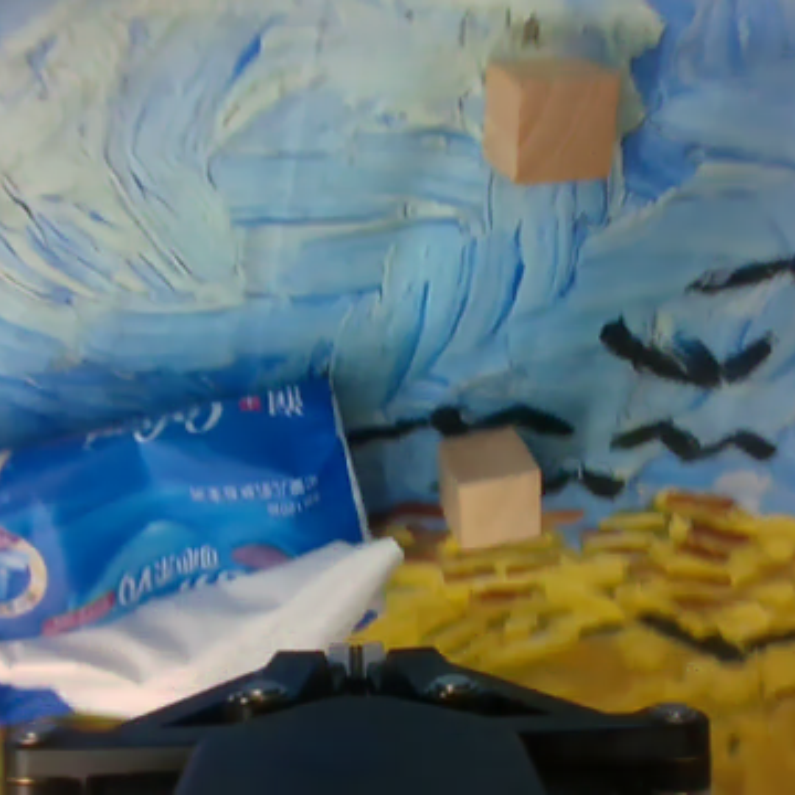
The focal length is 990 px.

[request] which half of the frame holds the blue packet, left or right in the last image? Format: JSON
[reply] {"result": "left"}
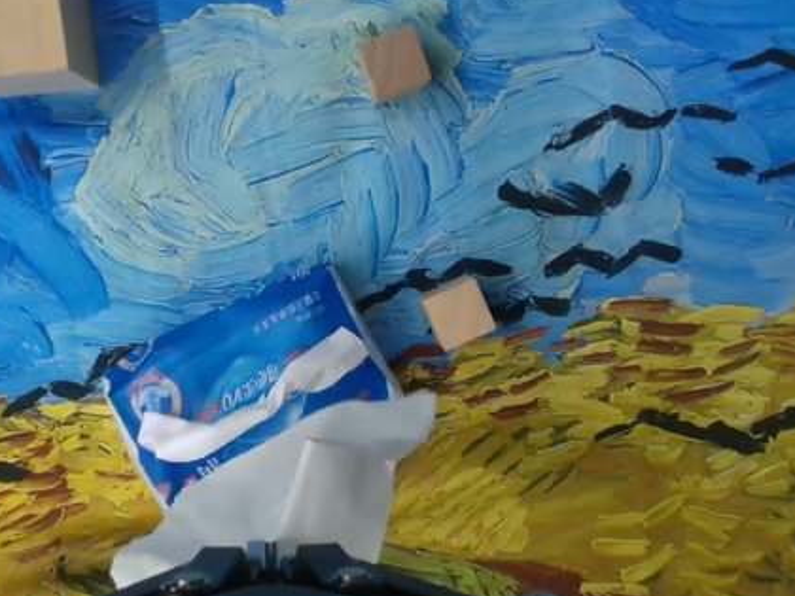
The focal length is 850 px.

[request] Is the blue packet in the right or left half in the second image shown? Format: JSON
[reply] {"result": "left"}
